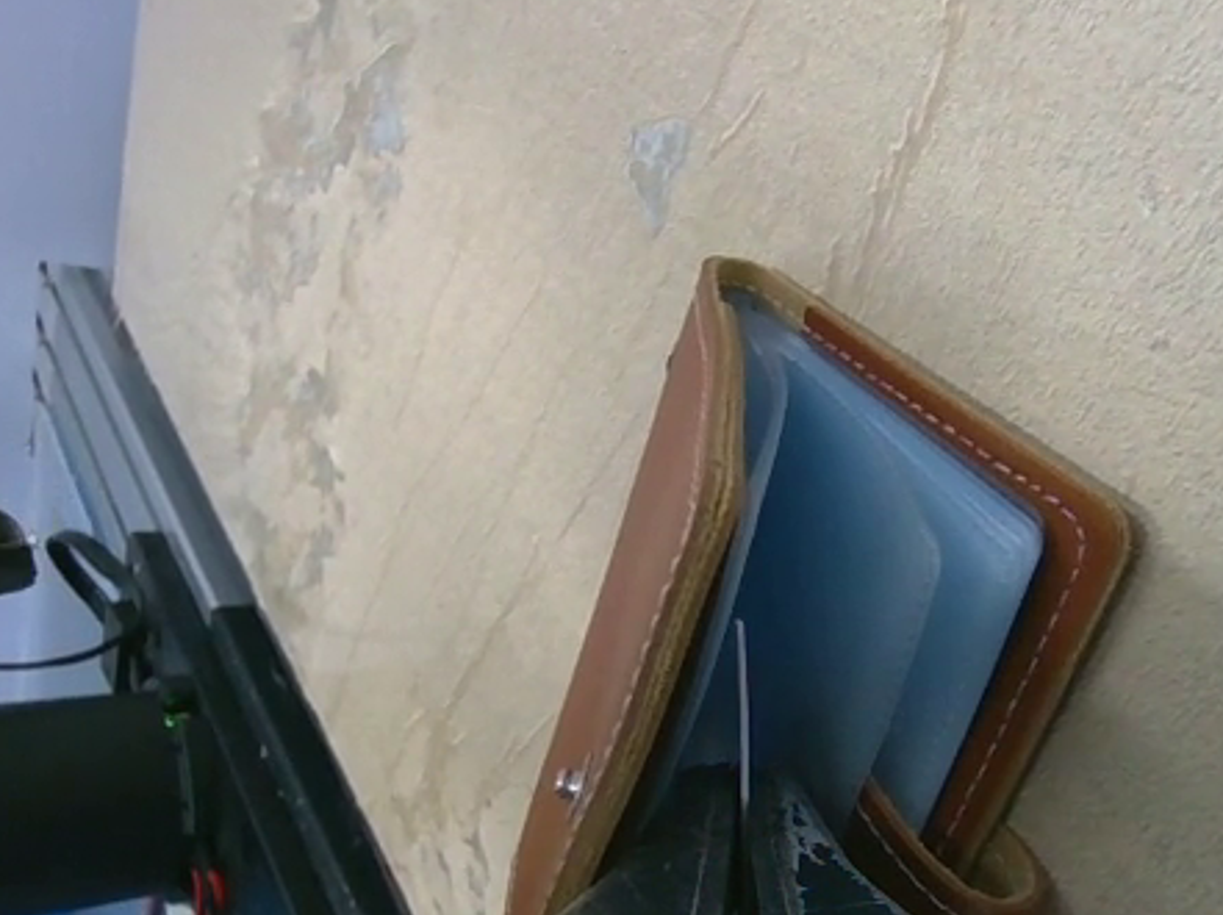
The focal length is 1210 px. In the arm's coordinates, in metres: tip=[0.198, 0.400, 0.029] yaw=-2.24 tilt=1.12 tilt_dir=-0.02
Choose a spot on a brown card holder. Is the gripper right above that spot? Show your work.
Brown card holder: pixel (858, 519)
Going straight down, the gripper lands at: (865, 789)
Offset right in the picture ≈ 0.010 m
Offset up in the picture ≈ 0.036 m
Picture right, in the arm's axes = (cos(yaw), sin(yaw)) = (cos(-2.24), sin(-2.24)) = (-0.620, -0.784)
Picture up, in the arm's axes = (-sin(yaw), cos(yaw)) = (0.784, -0.620)
Move = offset right * picture right + offset up * picture up = 0.010 * (-0.620, -0.784) + 0.036 * (0.784, -0.620) = (0.022, -0.030) m
Goal = tip + move = (0.198, 0.400) + (0.022, -0.030) = (0.220, 0.370) m
Length of the move = sqrt(0.022^2 + (-0.030)^2) = 0.037 m
Lined up (within 0.02 m)? 0.037 >= 0.02, so no
